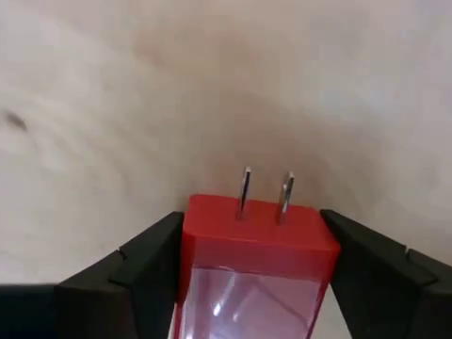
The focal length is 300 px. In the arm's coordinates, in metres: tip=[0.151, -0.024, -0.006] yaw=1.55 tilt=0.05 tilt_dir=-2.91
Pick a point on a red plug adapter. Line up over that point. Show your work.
Red plug adapter: at (259, 264)
Going straight down, the gripper lands at: (250, 223)
Error right in the picture ≈ 0.001 m
Error up in the picture ≈ 0.001 m
Picture right, in the arm's axes = (cos(yaw), sin(yaw)) = (cos(1.55), sin(1.55)) = (0.021, 1.000)
Picture up, in the arm's axes = (-sin(yaw), cos(yaw)) = (-1.000, 0.021)
Move = error right × picture right + error up × picture up = 0.001 × (0.021, 1.000) + 0.001 × (-1.000, 0.021) = (-0.001, 0.001) m
Goal = tip + move = (0.151, -0.024) + (-0.001, 0.001) = (0.150, -0.023) m
Length of the move = √((-0.001)² + 0.001²) = 0.001 m
Already lined up (within 0.02 m)? 0.001 < 0.02, so yes
